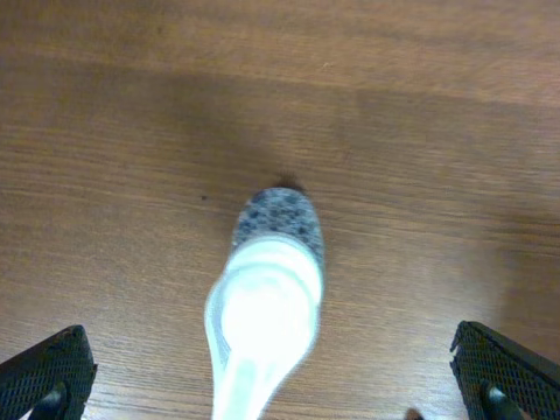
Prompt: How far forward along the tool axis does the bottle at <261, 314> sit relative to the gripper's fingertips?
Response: Along where the gripper points, the separation between its tips and the bottle at <261, 314> is 20 millimeters.

